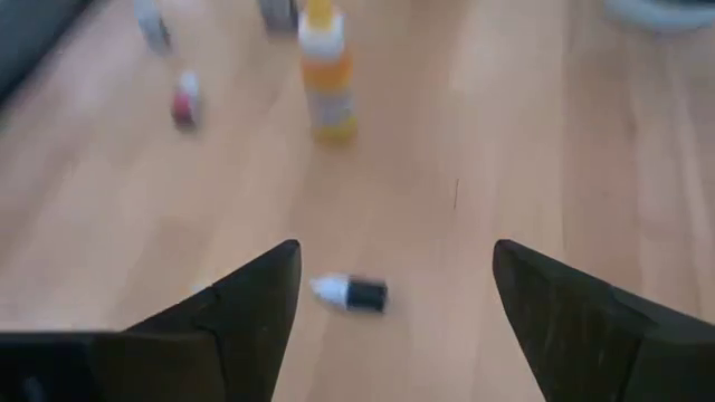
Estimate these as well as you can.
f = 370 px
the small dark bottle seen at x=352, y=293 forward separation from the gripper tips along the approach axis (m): 0.090
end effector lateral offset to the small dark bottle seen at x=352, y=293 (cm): 1.4 left
